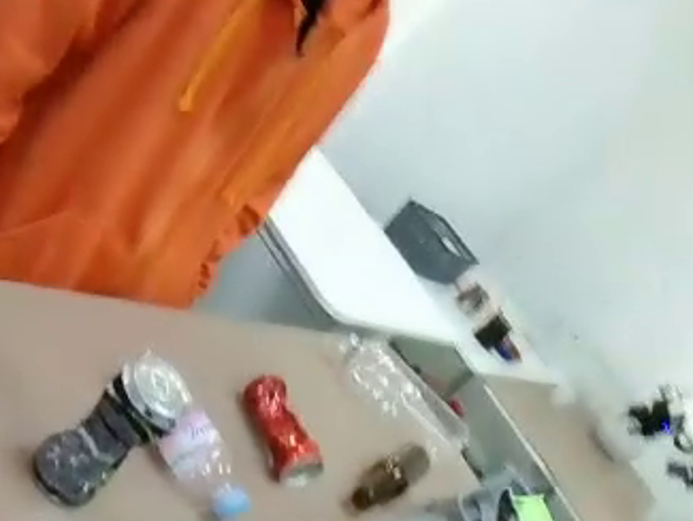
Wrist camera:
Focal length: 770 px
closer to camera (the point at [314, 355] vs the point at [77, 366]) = The point at [77, 366].
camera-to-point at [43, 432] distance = 0.58 meters.
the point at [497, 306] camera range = 2.32 meters.
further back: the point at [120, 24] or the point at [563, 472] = The point at [563, 472].
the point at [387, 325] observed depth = 1.49 meters.
